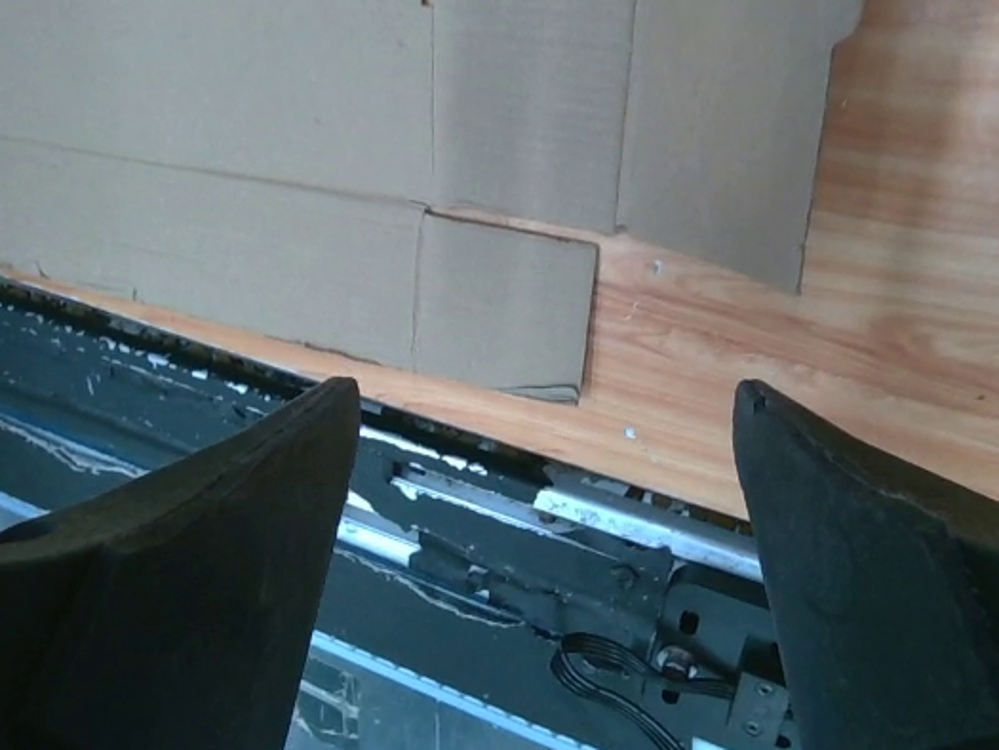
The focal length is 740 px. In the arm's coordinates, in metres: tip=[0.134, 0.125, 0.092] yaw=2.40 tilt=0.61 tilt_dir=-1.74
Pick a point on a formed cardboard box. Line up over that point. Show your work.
Formed cardboard box: pixel (215, 113)
Where the gripper would land: (628, 270)
Gap right in the image ≈ -0.149 m
Gap up in the image ≈ 0.040 m
Image right, in the arm's axes = (cos(yaw), sin(yaw)) = (cos(2.40), sin(2.40)) = (-0.737, 0.675)
Image up, in the arm's axes = (-sin(yaw), cos(yaw)) = (-0.675, -0.737)
Move = gap right × image right + gap up × image up = -0.149 × (-0.737, 0.675) + 0.040 × (-0.675, -0.737) = (0.083, -0.130) m
New position = tip + move = (0.134, 0.125) + (0.083, -0.130) = (0.217, -0.005) m
Length of the move = √(0.083² + (-0.130)²) = 0.154 m
Lined up to begin with (within 0.02 m)? 0.154 ≥ 0.02, so no
